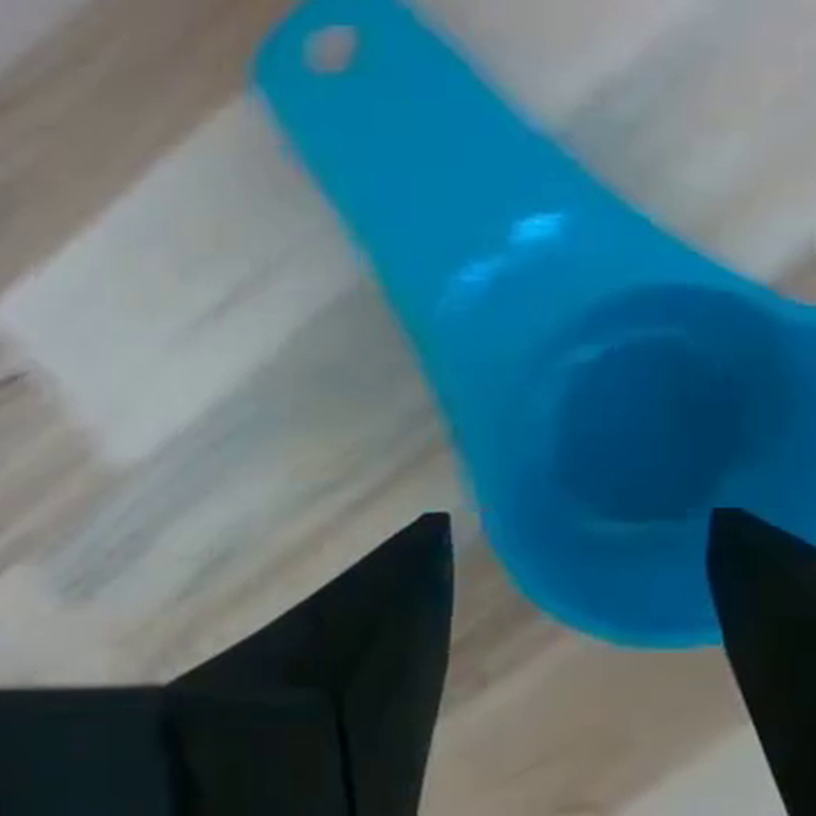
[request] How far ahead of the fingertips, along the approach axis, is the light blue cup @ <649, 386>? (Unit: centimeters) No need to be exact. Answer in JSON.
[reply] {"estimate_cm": 3}
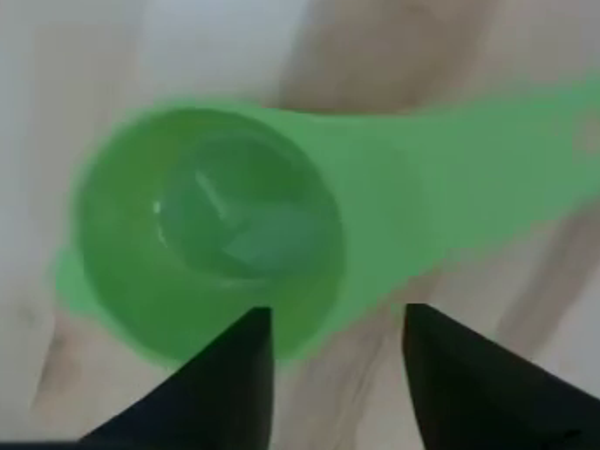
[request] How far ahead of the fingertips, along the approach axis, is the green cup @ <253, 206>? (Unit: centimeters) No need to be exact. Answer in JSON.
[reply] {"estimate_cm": 6}
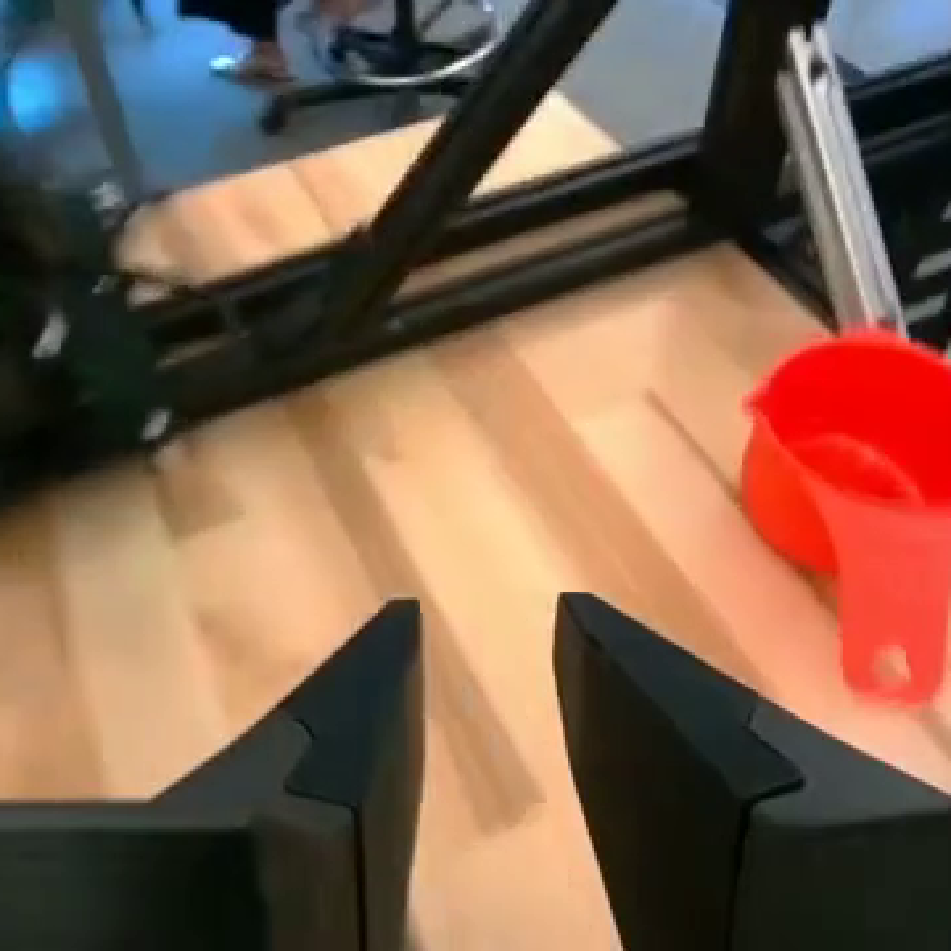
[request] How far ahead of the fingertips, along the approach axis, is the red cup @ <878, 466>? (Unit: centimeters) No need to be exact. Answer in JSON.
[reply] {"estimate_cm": 23}
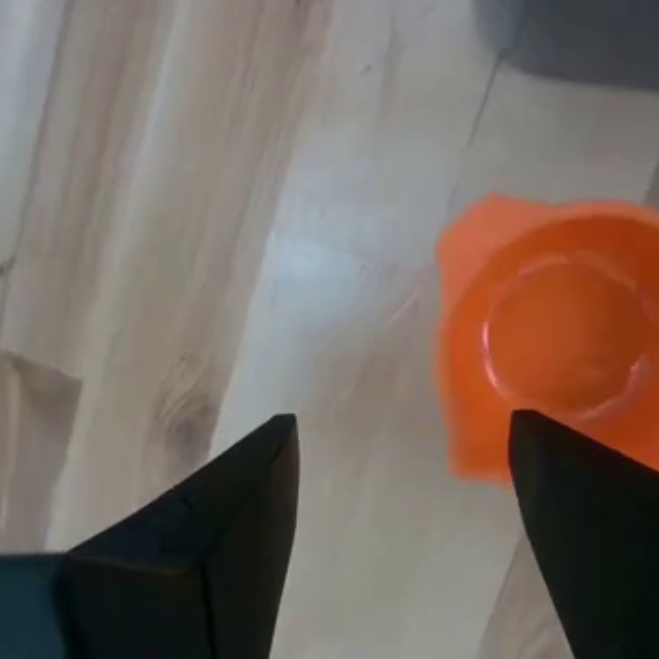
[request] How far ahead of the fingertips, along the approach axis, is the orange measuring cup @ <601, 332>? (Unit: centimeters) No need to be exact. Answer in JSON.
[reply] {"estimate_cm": 4}
